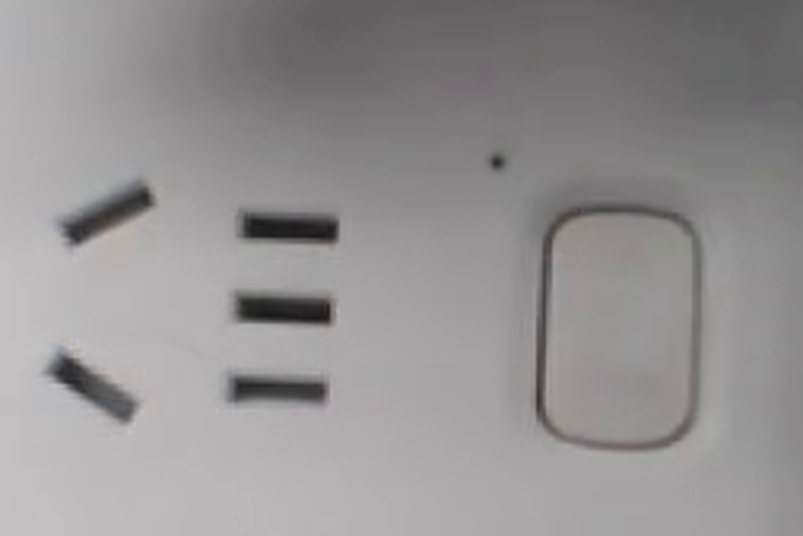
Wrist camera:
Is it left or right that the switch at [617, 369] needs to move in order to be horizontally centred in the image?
left
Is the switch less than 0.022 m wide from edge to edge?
Yes.
